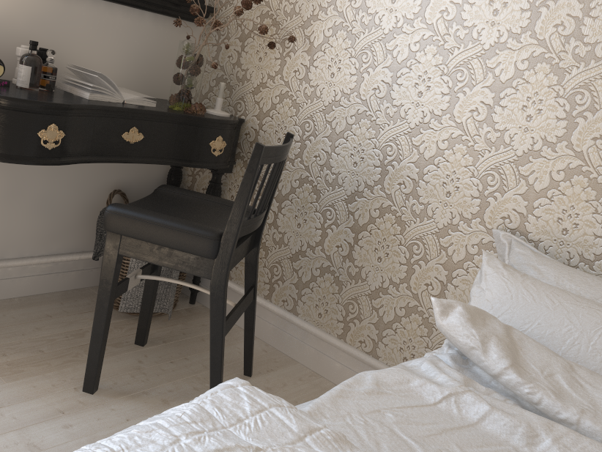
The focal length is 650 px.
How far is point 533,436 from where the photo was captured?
1247mm

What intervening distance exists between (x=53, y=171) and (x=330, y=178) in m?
1.05

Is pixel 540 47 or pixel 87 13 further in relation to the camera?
pixel 87 13

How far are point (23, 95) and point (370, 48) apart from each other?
45.1 inches

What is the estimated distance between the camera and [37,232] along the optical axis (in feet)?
8.09

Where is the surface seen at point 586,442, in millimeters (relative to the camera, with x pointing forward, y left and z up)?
(1224, -520, -392)

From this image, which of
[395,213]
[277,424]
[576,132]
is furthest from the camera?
[395,213]

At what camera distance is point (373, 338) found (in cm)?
228

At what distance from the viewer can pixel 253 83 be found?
2.57 m

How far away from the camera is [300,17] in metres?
2.41

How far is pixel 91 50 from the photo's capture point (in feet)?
7.81

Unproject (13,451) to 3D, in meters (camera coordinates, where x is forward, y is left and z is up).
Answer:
(1.65, 0.72, -0.56)

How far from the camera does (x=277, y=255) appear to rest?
100 inches

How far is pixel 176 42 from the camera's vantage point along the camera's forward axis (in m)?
2.66

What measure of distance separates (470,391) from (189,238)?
2.77 feet

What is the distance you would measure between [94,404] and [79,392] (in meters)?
0.08

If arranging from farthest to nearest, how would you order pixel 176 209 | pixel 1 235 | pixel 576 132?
pixel 1 235 → pixel 176 209 → pixel 576 132

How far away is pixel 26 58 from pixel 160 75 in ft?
2.34

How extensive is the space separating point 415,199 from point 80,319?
1.31 meters

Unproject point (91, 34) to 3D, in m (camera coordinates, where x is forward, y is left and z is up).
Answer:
(2.36, 0.79, 0.71)

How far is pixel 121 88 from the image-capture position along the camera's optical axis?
2.43m

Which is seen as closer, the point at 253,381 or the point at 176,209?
the point at 176,209

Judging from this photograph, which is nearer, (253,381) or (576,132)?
(576,132)
